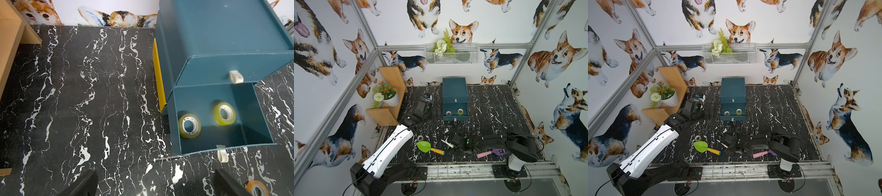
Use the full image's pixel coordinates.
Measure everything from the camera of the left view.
**Is the orange roll located at (257,191) higher or lower than the gripper's aim point in the wrist camera, and by what distance? Tell me briefly.**
Around 24.4 cm down, I think.

**Looking at the gripper, is the orange roll located at (257,191) off to its left or its right? Tell me briefly.**
That's right.

